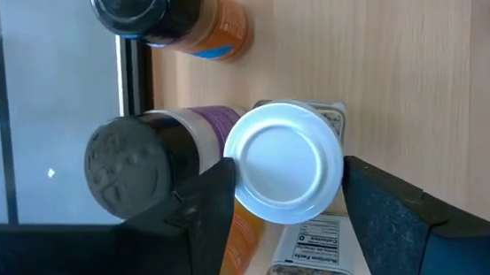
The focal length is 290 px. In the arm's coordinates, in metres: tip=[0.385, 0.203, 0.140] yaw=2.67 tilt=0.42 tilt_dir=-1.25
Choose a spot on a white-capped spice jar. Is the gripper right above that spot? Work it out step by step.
White-capped spice jar: at (284, 163)
Where the gripper would land: (291, 168)
Error right in the picture ~ -0.001 m
Error up in the picture ~ 0.004 m
Picture right, in the arm's axes = (cos(yaw), sin(yaw)) = (cos(2.67), sin(2.67)) = (-0.891, 0.454)
Picture up, in the arm's axes = (-sin(yaw), cos(yaw)) = (-0.454, -0.891)
Move = error right * picture right + error up * picture up = -0.001 * (-0.891, 0.454) + 0.004 * (-0.454, -0.891) = (-0.001, -0.004) m
Goal = tip + move = (0.385, 0.203) + (-0.001, -0.004) = (0.384, 0.199) m
Length of the move = sqrt((-0.001)**2 + (-0.004)**2) = 0.004 m
Lined up (within 0.02 m)? 0.004 < 0.02, so yes
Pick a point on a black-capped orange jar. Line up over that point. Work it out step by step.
Black-capped orange jar: at (157, 6)
Where the gripper would land: (291, 168)
Error right in the picture ~ -0.052 m
Error up in the picture ~ 0.063 m
Picture right, in the arm's axes = (cos(yaw), sin(yaw)) = (cos(2.67), sin(2.67)) = (-0.891, 0.454)
Picture up, in the arm's axes = (-sin(yaw), cos(yaw)) = (-0.454, -0.891)
Move = error right * picture right + error up * picture up = -0.052 * (-0.891, 0.454) + 0.063 * (-0.454, -0.891) = (0.018, -0.080) m
Goal = tip + move = (0.385, 0.203) + (0.018, -0.080) = (0.403, 0.123) m
Length of the move = sqrt(0.018**2 + (-0.080)**2) = 0.082 m
Lined up before the move (within 0.02 m)? 0.082 >= 0.02, so no
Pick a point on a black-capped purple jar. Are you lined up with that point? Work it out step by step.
Black-capped purple jar: at (131, 168)
Where the gripper would land: (291, 168)
Error right in the picture ~ -0.061 m
Error up in the picture ~ -0.001 m
Picture right, in the arm's axes = (cos(yaw), sin(yaw)) = (cos(2.67), sin(2.67)) = (-0.891, 0.454)
Picture up, in the arm's axes = (-sin(yaw), cos(yaw)) = (-0.454, -0.891)
Move = error right * picture right + error up * picture up = -0.061 * (-0.891, 0.454) + (-0.001) * (-0.454, -0.891) = (0.055, -0.027) m
Goal = tip + move = (0.385, 0.203) + (0.055, -0.027) = (0.440, 0.176) m
Length of the move = sqrt(0.055**2 + (-0.027)**2) = 0.061 m
Lined up (within 0.02 m)? 0.061 >= 0.02, so no
